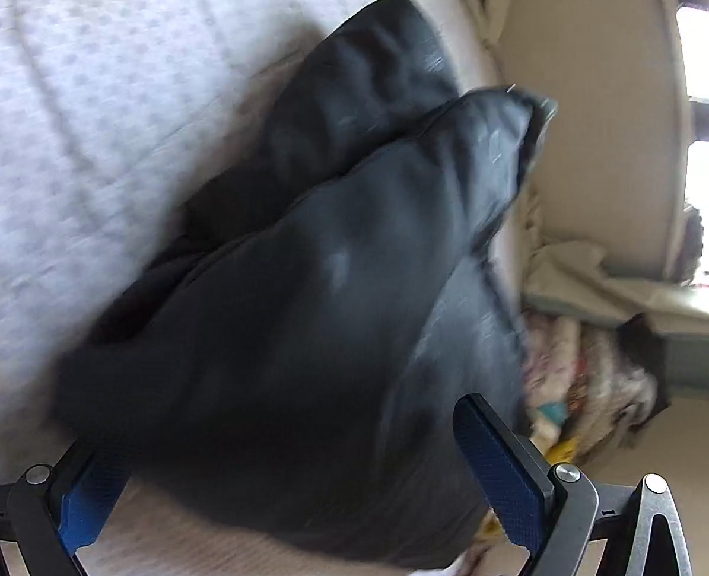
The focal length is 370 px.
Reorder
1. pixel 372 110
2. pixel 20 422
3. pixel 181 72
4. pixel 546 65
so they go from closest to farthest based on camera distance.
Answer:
pixel 20 422 → pixel 181 72 → pixel 372 110 → pixel 546 65

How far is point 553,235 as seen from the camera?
0.99 metres

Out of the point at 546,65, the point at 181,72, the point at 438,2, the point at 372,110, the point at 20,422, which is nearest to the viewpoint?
the point at 20,422

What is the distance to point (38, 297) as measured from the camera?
2.58 inches

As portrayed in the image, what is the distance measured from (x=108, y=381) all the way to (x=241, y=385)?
3.4 centimetres

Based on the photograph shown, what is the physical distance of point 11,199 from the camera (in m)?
0.06

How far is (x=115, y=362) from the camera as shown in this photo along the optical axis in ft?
0.25

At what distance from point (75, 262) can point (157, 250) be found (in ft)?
0.09

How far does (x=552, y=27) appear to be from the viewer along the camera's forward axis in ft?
1.95

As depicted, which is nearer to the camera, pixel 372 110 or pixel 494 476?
pixel 494 476

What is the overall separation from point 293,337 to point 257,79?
11.1 centimetres

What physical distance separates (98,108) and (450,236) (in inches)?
4.48

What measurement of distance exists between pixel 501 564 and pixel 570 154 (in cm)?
119.5

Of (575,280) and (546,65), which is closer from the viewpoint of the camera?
(546,65)

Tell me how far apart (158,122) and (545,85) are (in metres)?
0.94

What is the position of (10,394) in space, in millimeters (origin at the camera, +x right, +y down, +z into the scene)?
(-84, 27, 57)

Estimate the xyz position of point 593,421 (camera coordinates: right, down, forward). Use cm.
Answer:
(70.9, 37.3, 84.2)

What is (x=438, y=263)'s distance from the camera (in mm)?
111

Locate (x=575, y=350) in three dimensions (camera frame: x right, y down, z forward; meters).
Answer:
(0.613, 0.166, 0.861)

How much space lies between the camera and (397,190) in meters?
0.11

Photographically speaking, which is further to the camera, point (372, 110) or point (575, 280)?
point (575, 280)

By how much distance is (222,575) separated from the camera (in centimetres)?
12.2

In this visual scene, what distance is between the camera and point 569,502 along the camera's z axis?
0.06 metres
